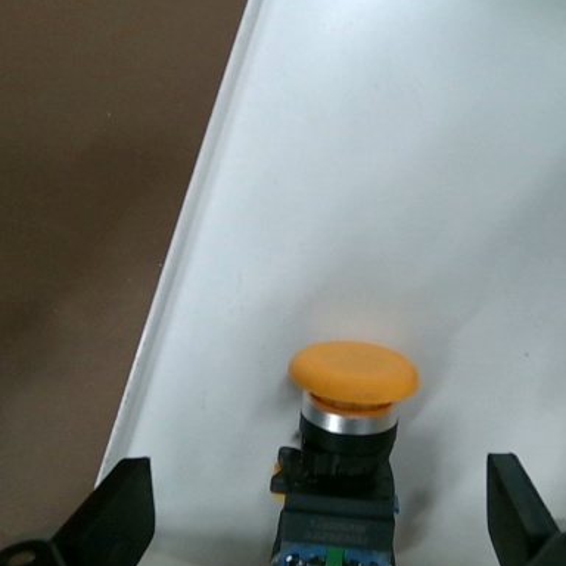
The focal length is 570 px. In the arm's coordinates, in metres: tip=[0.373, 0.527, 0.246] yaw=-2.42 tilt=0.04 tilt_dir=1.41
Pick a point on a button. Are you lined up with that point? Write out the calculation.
Button: at (319, 532)
Spot straight below the gripper: (320, 458)
Gap right in the image ≈ -0.001 m
Gap up in the image ≈ -0.023 m
Image right, in the arm's axes = (cos(yaw), sin(yaw)) = (cos(-2.42), sin(-2.42)) = (-0.751, -0.661)
Image up, in the arm's axes = (-sin(yaw), cos(yaw)) = (0.661, -0.751)
Move = gap right · image right + gap up · image up = -0.001 · (-0.751, -0.661) + (-0.023) · (0.661, -0.751) = (-0.014, 0.018) m
New position = tip + move = (0.373, 0.527) + (-0.014, 0.018) = (0.359, 0.545) m
Distance to move = √((-0.014)² + 0.018²) = 0.023 m
Lined up (within 0.02 m)? 0.023 ≥ 0.02, so no
